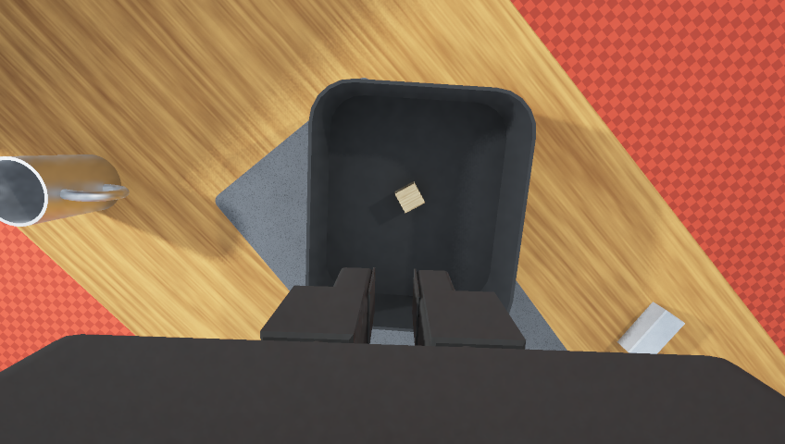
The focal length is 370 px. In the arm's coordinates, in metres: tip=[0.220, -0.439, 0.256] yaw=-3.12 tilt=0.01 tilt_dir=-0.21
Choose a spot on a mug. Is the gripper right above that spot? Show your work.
Mug: pixel (56, 187)
Spot straight below the gripper: (399, 200)
Offset right in the picture ~ -0.327 m
Offset up in the picture ~ 0.011 m
Picture right, in the arm's axes = (cos(yaw), sin(yaw)) = (cos(-3.12), sin(-3.12)) = (-1.000, -0.022)
Picture up, in the arm's axes = (-sin(yaw), cos(yaw)) = (0.022, -1.000)
Move = offset right * picture right + offset up * picture up = -0.327 * (-1.000, -0.022) + 0.011 * (0.022, -1.000) = (0.327, -0.004) m
Goal = tip + move = (0.220, -0.439) + (0.327, -0.004) = (0.547, -0.443) m
Distance to move = sqrt(0.327**2 + (-0.004)**2) = 0.327 m
Lined up (within 0.02 m)? 0.327 >= 0.02, so no
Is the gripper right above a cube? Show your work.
Cube: pixel (409, 197)
Spot straight below the gripper: (399, 200)
Offset right in the picture ~ 0.011 m
Offset up in the picture ~ 0.004 m
Picture right, in the arm's axes = (cos(yaw), sin(yaw)) = (cos(-3.12), sin(-3.12)) = (-1.000, -0.022)
Picture up, in the arm's axes = (-sin(yaw), cos(yaw)) = (0.022, -1.000)
Move = offset right * picture right + offset up * picture up = 0.011 * (-1.000, -0.022) + 0.004 * (0.022, -1.000) = (-0.011, -0.004) m
Goal = tip + move = (0.220, -0.439) + (-0.011, -0.004) = (0.209, -0.443) m
Distance to move = sqrt((-0.011)**2 + (-0.004)**2) = 0.012 m
Lined up (within 0.02 m)? 0.012 < 0.02, so yes
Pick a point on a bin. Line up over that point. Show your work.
Bin: pixel (451, 171)
Spot straight below the gripper: (399, 200)
Offset right in the picture ~ 0.057 m
Offset up in the picture ~ 0.032 m
Picture right, in the arm's axes = (cos(yaw), sin(yaw)) = (cos(-3.12), sin(-3.12)) = (-1.000, -0.022)
Picture up, in the arm's axes = (-sin(yaw), cos(yaw)) = (0.022, -1.000)
Move = offset right * picture right + offset up * picture up = 0.057 * (-1.000, -0.022) + 0.032 * (0.022, -1.000) = (-0.056, -0.033) m
Goal = tip + move = (0.220, -0.439) + (-0.056, -0.033) = (0.164, -0.472) m
Distance to move = sqrt((-0.056)**2 + (-0.033)**2) = 0.065 m
Lined up already (within 0.02 m)? 0.065 >= 0.02, so no
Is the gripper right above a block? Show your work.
Block: pixel (651, 331)
Spot straight below the gripper: (399, 200)
Offset right in the picture ~ 0.292 m
Offset up in the picture ~ -0.142 m
Picture right, in the arm's axes = (cos(yaw), sin(yaw)) = (cos(-3.12), sin(-3.12)) = (-1.000, -0.022)
Picture up, in the arm's axes = (-sin(yaw), cos(yaw)) = (0.022, -1.000)
Move = offset right * picture right + offset up * picture up = 0.292 * (-1.000, -0.022) + (-0.142) * (0.022, -1.000) = (-0.295, 0.136) m
Goal = tip + move = (0.220, -0.439) + (-0.295, 0.136) = (-0.075, -0.303) m
Distance to move = sqrt((-0.295)**2 + 0.136**2) = 0.325 m
Lined up (within 0.02 m)? 0.325 >= 0.02, so no
